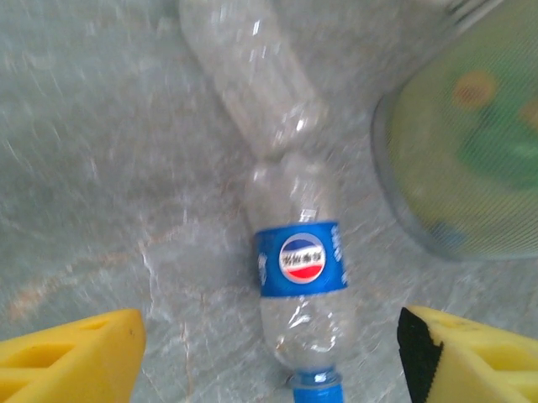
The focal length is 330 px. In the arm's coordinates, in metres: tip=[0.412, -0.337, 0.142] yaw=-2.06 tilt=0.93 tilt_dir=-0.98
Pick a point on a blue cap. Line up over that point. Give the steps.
Blue cap: at (315, 387)
Going straight down, the gripper lands at: (159, 321)
Offset right in the image ≈ 0.084 m
Offset up in the image ≈ -0.037 m
Image right, in the arm's axes = (cos(yaw), sin(yaw)) = (cos(-2.06), sin(-2.06)) = (-0.470, -0.883)
Image up, in the arm's axes = (-sin(yaw), cos(yaw)) = (0.883, -0.470)
Move = offset right · image right + offset up · image up = 0.084 · (-0.470, -0.883) + (-0.037) · (0.883, -0.470) = (-0.072, -0.057) m
Target = tip + move = (0.412, -0.337) + (-0.072, -0.057) = (0.340, -0.394) m
Distance to move = √((-0.072)² + (-0.057)²) = 0.092 m
Lined up to begin with (within 0.02 m)? 0.092 ≥ 0.02, so no
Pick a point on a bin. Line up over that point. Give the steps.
Bin: at (437, 168)
Going straight down, the gripper lands at: (159, 321)
Offset right in the image ≈ 0.199 m
Offset up in the image ≈ 0.118 m
Image right, in the arm's axes = (cos(yaw), sin(yaw)) = (cos(-2.06), sin(-2.06)) = (-0.470, -0.883)
Image up, in the arm's axes = (-sin(yaw), cos(yaw)) = (0.883, -0.470)
Move = offset right · image right + offset up · image up = 0.199 · (-0.470, -0.883) + 0.118 · (0.883, -0.470) = (0.011, -0.231) m
Target = tip + move = (0.412, -0.337) + (0.011, -0.231) = (0.423, -0.568) m
Distance to move = √(0.011² + (-0.231)²) = 0.231 m
Lined up to begin with (within 0.02 m)? 0.231 ≥ 0.02, so no
